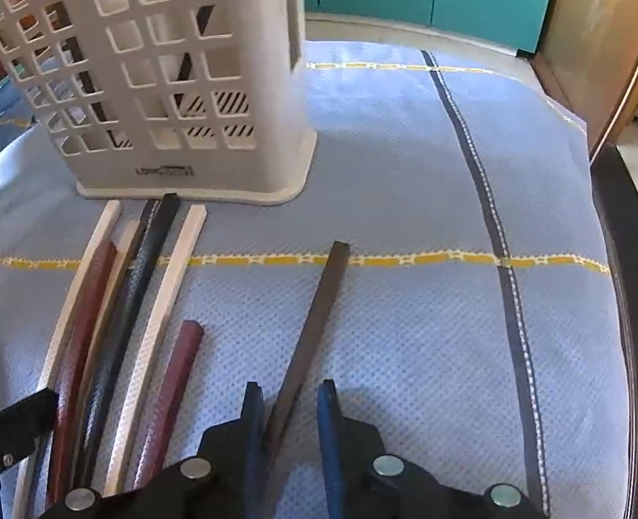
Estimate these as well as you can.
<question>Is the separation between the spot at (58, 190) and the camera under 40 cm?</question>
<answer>yep</answer>
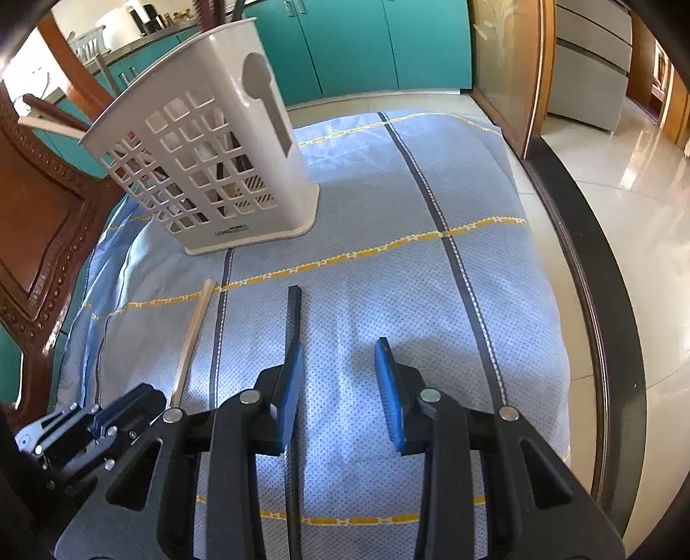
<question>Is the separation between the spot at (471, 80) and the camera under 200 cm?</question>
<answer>yep</answer>
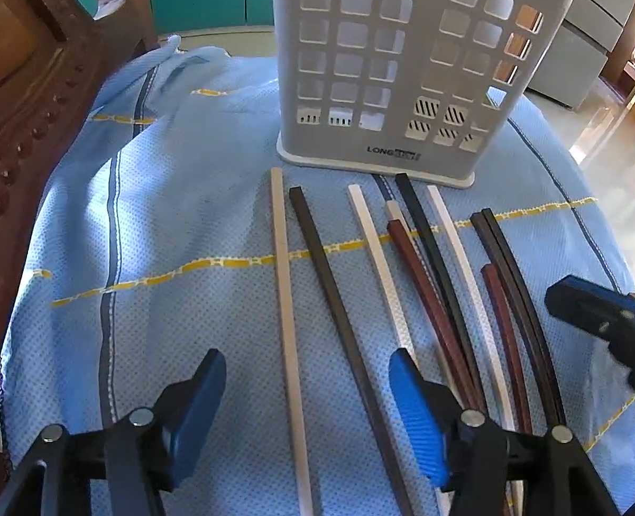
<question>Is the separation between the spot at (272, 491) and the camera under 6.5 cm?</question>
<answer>nope</answer>
